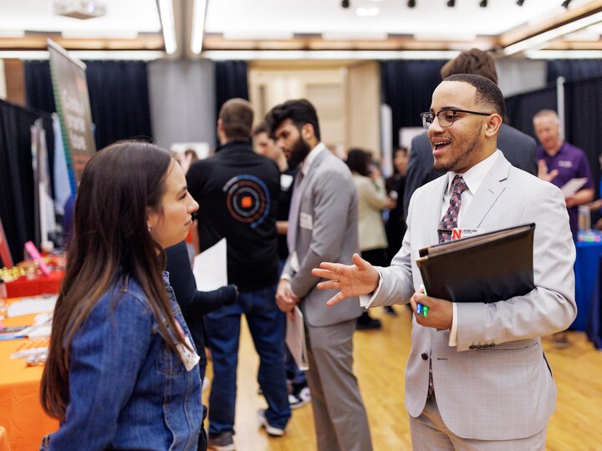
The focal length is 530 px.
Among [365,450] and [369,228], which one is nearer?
[365,450]

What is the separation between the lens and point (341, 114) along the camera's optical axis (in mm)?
10250

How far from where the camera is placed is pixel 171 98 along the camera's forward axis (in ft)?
27.5

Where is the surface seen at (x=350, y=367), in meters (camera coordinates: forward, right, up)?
(2.29, 0.22, -0.62)

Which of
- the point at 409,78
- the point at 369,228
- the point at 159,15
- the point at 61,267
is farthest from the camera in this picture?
the point at 409,78

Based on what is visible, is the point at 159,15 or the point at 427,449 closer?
the point at 427,449

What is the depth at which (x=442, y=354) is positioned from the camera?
1338 mm

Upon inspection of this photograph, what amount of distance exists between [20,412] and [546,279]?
61.6 inches

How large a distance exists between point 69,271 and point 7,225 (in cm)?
438

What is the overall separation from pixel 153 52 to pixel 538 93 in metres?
5.79

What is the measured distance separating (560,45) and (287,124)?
805 cm

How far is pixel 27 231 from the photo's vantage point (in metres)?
5.39

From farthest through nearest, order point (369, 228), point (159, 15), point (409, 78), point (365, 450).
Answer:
point (409, 78)
point (159, 15)
point (369, 228)
point (365, 450)

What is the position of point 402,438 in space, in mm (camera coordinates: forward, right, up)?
(2816, 544, -1144)

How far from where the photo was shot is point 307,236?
7.85ft

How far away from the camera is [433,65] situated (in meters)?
8.95

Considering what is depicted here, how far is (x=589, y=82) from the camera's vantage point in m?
7.42

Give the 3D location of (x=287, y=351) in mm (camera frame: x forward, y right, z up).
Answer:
(3688, -97, -882)

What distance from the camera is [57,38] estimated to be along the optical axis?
7.19 meters

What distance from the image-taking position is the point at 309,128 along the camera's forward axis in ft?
8.02

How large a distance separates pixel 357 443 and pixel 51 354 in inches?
61.4

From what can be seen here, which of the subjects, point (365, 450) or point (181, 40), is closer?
point (365, 450)

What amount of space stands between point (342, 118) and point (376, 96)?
126 cm
